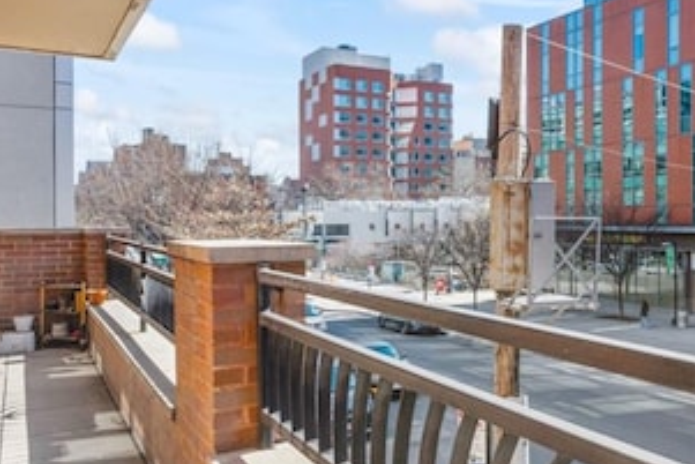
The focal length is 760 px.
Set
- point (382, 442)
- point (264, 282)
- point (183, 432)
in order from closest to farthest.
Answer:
point (382, 442), point (264, 282), point (183, 432)

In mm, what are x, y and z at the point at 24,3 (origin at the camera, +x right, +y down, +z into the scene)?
(-2437, -1779, 6379)

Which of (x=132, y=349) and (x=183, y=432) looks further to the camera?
(x=132, y=349)

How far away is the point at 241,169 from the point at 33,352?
23.1 meters

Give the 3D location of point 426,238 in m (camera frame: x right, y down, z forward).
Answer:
(4.03, 0.33, 37.61)

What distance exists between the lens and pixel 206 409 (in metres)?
3.27

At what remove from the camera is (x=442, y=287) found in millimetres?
36260

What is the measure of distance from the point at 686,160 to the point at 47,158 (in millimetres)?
23736

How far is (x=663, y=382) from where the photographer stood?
1.31 m

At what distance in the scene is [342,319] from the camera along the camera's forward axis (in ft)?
102

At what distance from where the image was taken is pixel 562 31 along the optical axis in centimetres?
3605

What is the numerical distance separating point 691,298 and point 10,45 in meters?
26.0

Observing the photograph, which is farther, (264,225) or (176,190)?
(176,190)

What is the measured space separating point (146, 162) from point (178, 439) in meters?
33.0

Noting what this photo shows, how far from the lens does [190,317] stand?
3.53m

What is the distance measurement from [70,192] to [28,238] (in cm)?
342

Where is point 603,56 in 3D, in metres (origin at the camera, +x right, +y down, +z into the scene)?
(11.67, -7.99, 33.00)

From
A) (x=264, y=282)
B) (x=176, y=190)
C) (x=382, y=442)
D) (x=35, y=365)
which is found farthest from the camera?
(x=176, y=190)

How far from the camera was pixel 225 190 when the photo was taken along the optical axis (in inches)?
1101

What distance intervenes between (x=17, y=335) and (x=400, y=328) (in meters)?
18.8

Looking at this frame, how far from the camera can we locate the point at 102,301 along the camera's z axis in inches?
341

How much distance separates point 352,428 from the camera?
2.51 meters

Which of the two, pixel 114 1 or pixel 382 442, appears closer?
pixel 382 442
